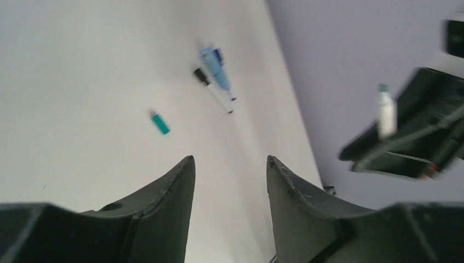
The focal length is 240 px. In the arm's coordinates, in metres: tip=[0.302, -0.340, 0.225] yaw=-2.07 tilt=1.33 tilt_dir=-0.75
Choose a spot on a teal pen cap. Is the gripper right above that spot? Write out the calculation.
Teal pen cap: at (157, 119)
Where the gripper would land: (112, 188)
Gap right in the image ≈ 0.043 m
Gap up in the image ≈ 0.102 m
Image right, in the arm's axes = (cos(yaw), sin(yaw)) = (cos(-2.07), sin(-2.07)) = (-0.479, -0.878)
Image up, in the arm's axes = (-sin(yaw), cos(yaw)) = (0.878, -0.479)
Move = gap right × image right + gap up × image up = 0.043 × (-0.479, -0.878) + 0.102 × (0.878, -0.479) = (0.069, -0.087) m
Target = tip + move = (0.302, -0.340) + (0.069, -0.087) = (0.371, -0.427) m
Distance to move = √(0.069² + (-0.087)²) = 0.111 m
Lined up (within 0.02 m)? 0.111 ≥ 0.02, so no
